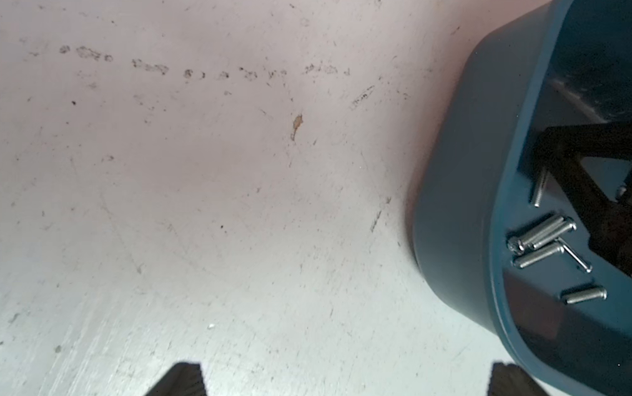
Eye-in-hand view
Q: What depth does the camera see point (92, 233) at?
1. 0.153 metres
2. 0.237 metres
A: 1.
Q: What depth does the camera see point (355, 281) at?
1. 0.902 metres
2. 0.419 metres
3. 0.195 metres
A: 3.
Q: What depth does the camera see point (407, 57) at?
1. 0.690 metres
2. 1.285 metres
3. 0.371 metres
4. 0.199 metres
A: 4.
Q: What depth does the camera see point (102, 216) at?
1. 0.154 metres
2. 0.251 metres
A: 1.
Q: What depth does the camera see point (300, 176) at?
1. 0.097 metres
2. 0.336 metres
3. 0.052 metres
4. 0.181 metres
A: 4.
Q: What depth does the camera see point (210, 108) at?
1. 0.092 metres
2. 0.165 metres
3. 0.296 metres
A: 2.
